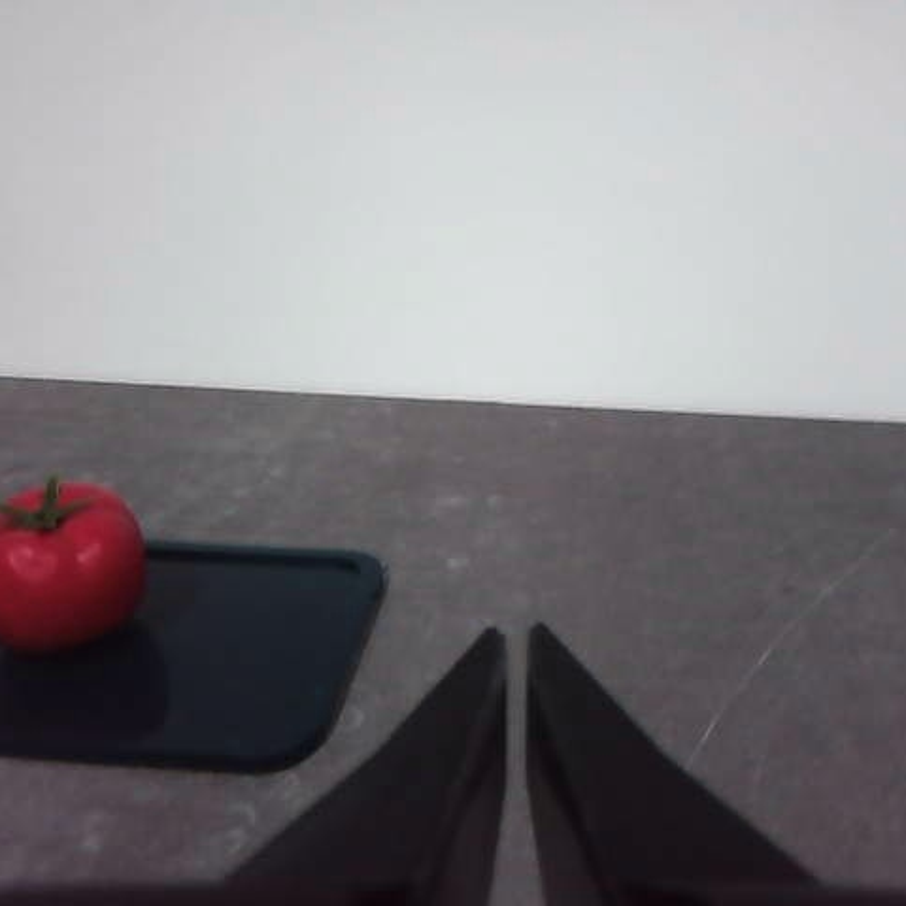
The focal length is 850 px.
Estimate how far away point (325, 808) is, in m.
0.08
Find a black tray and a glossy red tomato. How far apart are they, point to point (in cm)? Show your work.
Black tray: at (250, 659), depth: about 39.4 cm
Glossy red tomato: at (53, 563), depth: about 36.1 cm
Gap across the image: about 8.7 cm
Depth gap = 39.4 - 36.1 = 3.3 cm
Straight-line distance = sqrt(gap across the image^2 + depth gap^2) = sqrt(8.7^2 + 3.3^2) = 9.3 cm
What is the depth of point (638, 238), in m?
0.67
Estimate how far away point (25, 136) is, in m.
0.67
